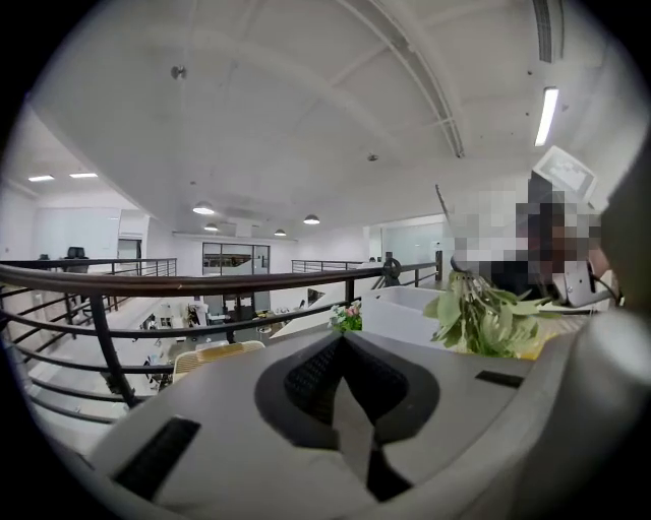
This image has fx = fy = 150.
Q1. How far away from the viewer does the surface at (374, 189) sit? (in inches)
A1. 152.8 inches

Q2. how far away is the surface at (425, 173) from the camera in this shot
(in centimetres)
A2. 304.4 centimetres

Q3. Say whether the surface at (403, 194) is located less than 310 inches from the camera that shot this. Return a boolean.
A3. True

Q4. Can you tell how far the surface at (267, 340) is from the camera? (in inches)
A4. 21.7 inches

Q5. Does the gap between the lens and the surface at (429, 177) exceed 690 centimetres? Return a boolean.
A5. False

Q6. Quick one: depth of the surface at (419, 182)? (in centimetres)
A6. 315.6 centimetres

